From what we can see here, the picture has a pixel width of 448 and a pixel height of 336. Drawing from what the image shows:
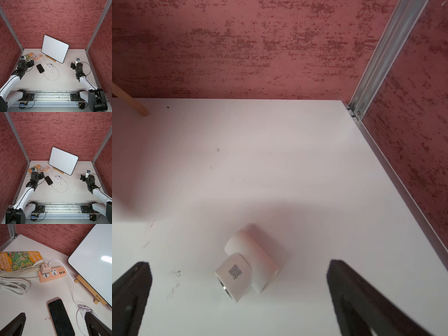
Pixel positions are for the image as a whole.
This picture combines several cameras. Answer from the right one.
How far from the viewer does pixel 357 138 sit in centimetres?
44.3

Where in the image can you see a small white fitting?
[244,270]

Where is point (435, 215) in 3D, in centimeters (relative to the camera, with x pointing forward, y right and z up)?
(39.5, 25.6, -7.5)

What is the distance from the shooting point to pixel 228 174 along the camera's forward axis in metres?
0.323

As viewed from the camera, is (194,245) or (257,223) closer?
(194,245)

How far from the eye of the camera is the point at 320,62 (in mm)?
473

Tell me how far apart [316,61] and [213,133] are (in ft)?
0.943

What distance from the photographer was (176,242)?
23.7cm

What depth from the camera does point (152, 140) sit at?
336 mm

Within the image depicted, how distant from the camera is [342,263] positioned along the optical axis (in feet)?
0.320

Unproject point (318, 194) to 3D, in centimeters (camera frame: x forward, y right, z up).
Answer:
(33.5, 5.9, -4.1)

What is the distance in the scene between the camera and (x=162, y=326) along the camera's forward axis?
184 mm

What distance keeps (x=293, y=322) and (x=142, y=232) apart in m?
0.218

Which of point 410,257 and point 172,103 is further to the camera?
point 172,103

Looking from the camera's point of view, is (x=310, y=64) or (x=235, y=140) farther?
(x=310, y=64)

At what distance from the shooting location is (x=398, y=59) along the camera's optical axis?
46.6cm

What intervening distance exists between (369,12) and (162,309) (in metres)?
0.581

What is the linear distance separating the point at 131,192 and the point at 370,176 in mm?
409
